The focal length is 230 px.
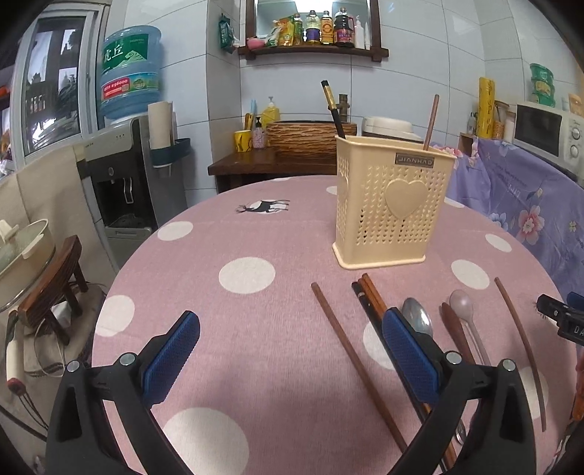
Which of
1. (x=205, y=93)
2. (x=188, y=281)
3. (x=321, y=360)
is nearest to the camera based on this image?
(x=321, y=360)

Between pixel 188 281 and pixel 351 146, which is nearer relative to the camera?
pixel 351 146

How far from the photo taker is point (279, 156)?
2.927 feet

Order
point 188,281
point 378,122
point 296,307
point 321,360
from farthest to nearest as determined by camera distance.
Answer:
point 378,122 → point 188,281 → point 296,307 → point 321,360

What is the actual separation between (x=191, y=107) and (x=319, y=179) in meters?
0.626

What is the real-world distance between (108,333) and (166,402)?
4.73 inches

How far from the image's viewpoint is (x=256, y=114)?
3.577 ft

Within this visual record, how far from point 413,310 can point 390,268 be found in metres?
0.094

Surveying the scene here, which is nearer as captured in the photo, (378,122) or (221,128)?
(378,122)

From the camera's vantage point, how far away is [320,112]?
1073mm

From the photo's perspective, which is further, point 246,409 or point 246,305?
point 246,305

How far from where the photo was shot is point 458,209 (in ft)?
1.495

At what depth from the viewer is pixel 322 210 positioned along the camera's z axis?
433 mm

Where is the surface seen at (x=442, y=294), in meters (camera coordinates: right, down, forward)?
(0.187, 0.068, 0.230)

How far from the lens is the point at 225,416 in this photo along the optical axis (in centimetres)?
12.8

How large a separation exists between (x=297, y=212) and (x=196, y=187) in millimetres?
699

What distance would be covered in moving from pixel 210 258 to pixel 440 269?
12.85 inches

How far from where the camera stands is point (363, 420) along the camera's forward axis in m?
0.123

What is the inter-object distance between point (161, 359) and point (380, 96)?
1320mm

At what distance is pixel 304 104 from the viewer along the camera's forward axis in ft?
3.465

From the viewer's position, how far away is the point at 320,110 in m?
1.067

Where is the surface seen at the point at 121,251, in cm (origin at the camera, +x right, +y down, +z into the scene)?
(-75.9, 5.6, 80.5)

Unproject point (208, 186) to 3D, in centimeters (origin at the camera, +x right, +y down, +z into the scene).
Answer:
(-36.0, -22.6, 92.9)
